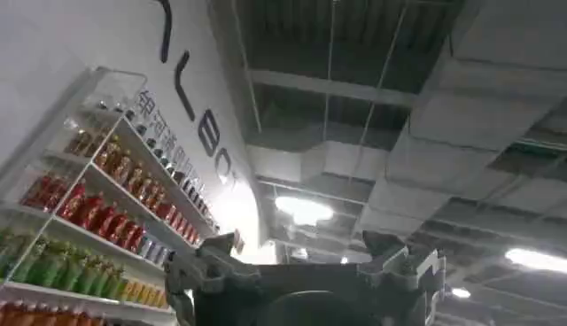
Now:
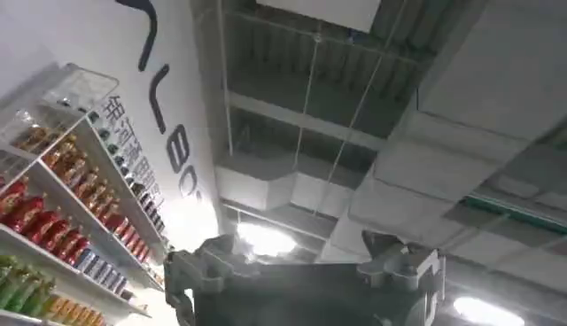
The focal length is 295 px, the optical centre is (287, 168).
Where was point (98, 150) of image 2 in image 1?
[139, 146]
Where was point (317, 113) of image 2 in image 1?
[342, 78]
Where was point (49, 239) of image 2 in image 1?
[111, 232]
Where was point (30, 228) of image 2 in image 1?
[95, 224]
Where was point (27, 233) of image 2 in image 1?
[93, 228]
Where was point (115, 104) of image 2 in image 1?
[146, 99]
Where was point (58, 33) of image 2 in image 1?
[84, 38]
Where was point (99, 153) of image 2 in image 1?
[141, 149]
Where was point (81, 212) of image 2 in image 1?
[134, 205]
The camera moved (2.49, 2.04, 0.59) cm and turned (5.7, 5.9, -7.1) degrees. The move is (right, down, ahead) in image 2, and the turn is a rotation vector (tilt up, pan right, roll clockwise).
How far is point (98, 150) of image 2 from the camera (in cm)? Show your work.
Match in image 1: (139, 146)
Lens distortion: small
With the camera's turn undone = (139, 146) rotated by (-5.7, -5.9, 7.1) degrees = (102, 154)
Shift in x = 102 - 98 = 4 px, too small to triangulate
Depth ≈ 184.3 cm
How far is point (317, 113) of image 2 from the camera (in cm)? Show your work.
Match in image 1: (342, 78)
Lens distortion: small
With the camera's turn undone = (342, 78) rotated by (-5.7, -5.9, 7.1) degrees = (319, 116)
Shift in y = 116 - 113 = 3 px, too small to triangulate
Depth ≈ 382.4 cm
